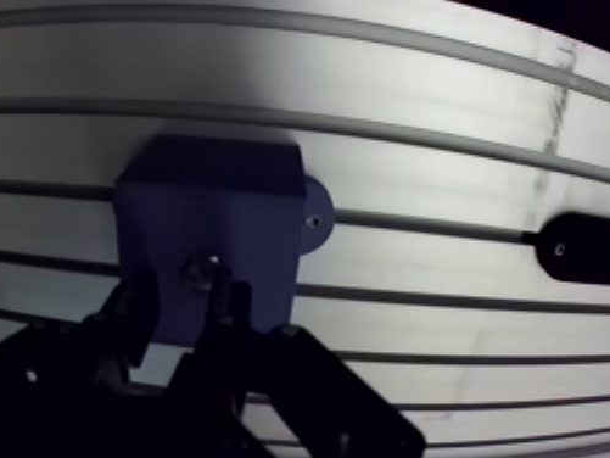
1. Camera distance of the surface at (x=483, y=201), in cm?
25.5 centimeters.
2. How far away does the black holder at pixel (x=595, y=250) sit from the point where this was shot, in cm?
25.3 centimeters.
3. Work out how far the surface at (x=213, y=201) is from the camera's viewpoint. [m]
0.173 meters.
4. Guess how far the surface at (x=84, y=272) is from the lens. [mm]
266 millimeters.
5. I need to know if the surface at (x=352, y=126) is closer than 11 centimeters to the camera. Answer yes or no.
No.
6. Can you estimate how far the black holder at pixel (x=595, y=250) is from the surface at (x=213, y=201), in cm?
23.4 centimeters.
